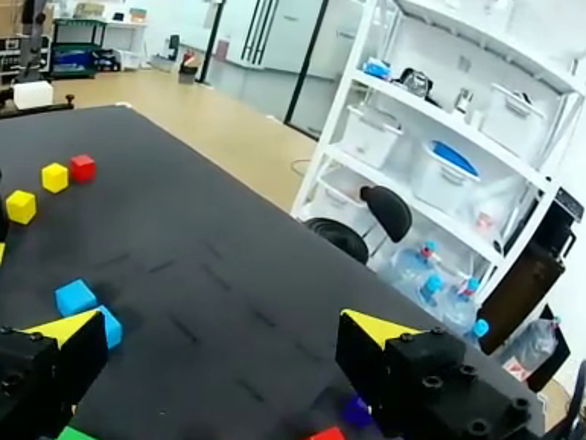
**Tell me how far into the scene the small purple cube @ (x=356, y=413) sits, measured from the camera. Roughly is fine.**
0.3 metres.

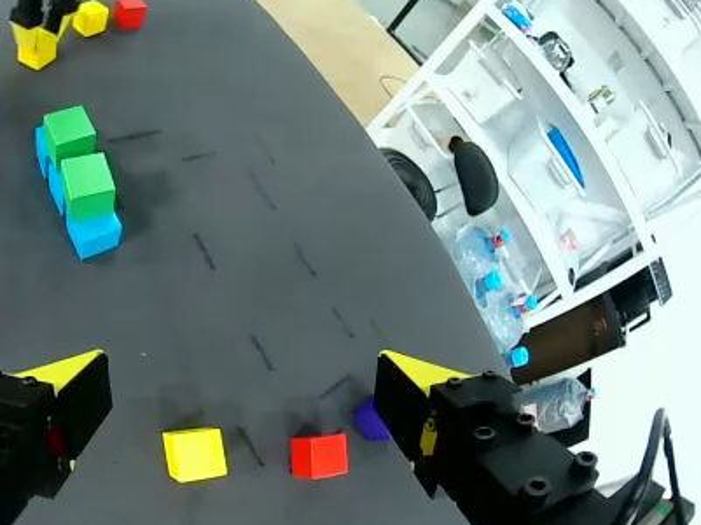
**Tell me how far into the scene the red cube @ (x=319, y=455) sits, measured from the camera.
(A) 0.2 metres
(B) 1.0 metres
(C) 0.5 metres**
A

